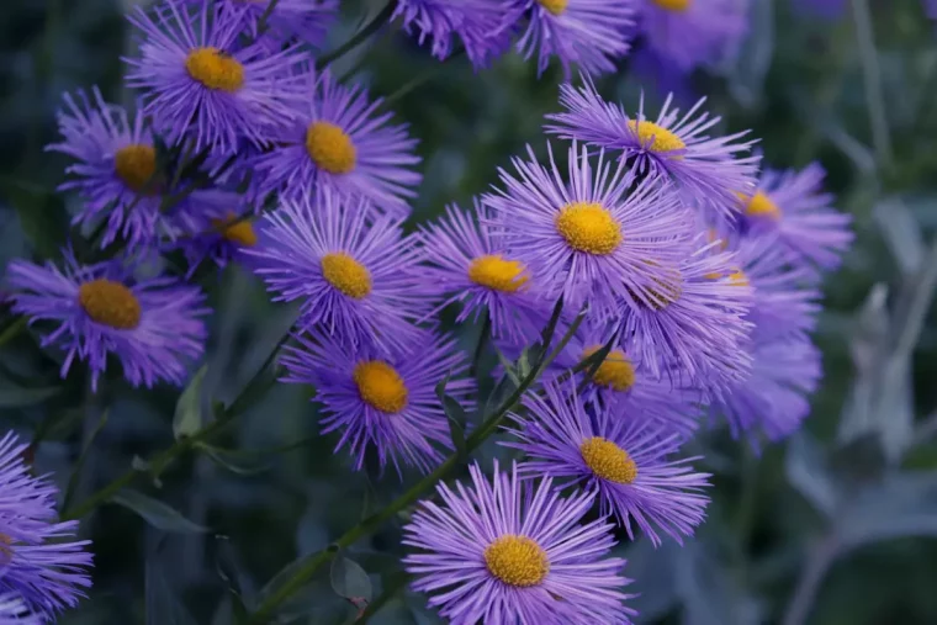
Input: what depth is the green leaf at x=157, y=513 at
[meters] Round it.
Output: 0.39 m
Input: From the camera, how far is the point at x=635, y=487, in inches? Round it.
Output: 13 in
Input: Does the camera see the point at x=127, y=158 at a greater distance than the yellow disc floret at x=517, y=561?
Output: yes
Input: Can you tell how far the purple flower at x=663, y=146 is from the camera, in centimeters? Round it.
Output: 35 cm
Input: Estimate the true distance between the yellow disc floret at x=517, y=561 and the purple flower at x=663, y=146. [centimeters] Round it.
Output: 9 cm
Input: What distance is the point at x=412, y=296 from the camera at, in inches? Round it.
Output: 15 in
